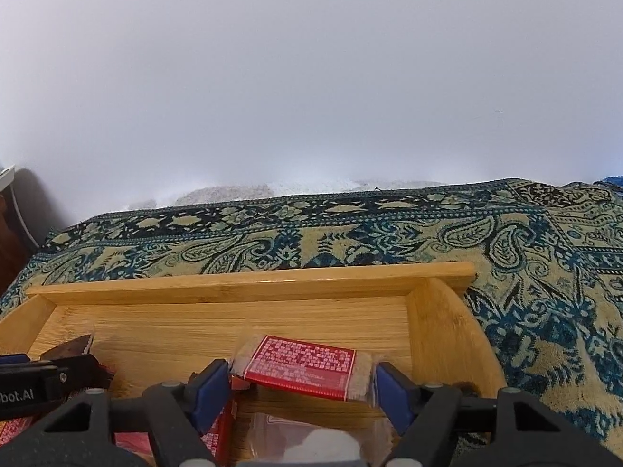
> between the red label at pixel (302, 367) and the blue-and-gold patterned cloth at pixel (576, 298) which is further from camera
The blue-and-gold patterned cloth.
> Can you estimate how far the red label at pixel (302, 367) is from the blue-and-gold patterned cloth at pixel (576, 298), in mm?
Just about 196 millimeters.
